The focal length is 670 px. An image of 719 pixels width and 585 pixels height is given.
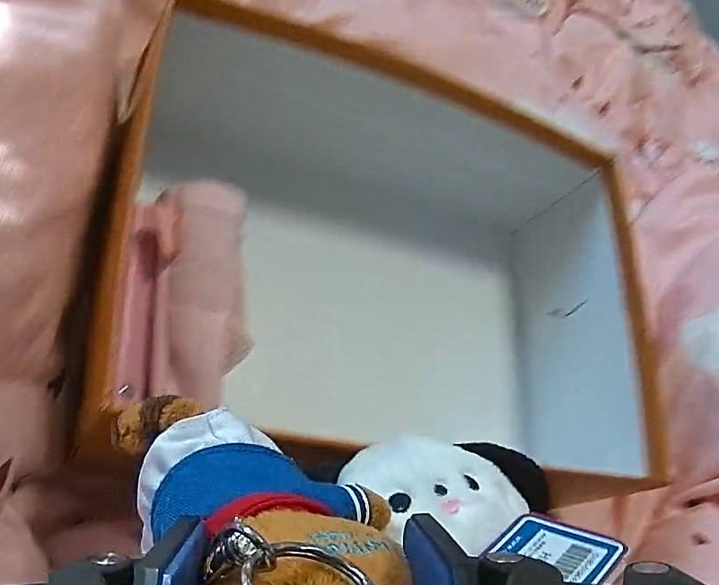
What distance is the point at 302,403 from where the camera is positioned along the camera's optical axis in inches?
14.62

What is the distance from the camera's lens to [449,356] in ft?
1.432

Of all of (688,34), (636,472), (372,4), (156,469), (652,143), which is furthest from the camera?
(688,34)

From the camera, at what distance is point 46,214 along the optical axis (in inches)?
9.58

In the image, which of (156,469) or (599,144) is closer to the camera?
(156,469)

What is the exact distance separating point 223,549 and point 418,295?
32.2cm

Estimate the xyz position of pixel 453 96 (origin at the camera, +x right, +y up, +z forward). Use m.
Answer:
(0.055, 0.113, 0.373)

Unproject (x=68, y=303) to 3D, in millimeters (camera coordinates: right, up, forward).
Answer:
(-123, -3, 266)

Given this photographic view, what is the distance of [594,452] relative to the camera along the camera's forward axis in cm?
38.8

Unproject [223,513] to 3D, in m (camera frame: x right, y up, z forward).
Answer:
(-0.032, -0.052, 0.150)

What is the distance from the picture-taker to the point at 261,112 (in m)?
0.385

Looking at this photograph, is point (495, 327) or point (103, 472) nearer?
point (103, 472)

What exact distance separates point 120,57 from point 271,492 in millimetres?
255

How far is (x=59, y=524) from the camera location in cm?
25.6

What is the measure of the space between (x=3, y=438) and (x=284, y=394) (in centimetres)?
17.8

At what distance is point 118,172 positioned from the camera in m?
0.297

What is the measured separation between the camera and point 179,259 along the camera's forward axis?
0.273m

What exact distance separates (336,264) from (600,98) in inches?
18.98

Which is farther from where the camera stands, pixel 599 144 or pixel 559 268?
pixel 599 144

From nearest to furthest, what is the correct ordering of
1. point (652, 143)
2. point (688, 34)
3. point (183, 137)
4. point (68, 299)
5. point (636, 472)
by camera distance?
point (68, 299), point (636, 472), point (183, 137), point (652, 143), point (688, 34)

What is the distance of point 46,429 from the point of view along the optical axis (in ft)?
0.832

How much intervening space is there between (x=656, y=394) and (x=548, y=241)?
0.151 m

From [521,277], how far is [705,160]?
600mm
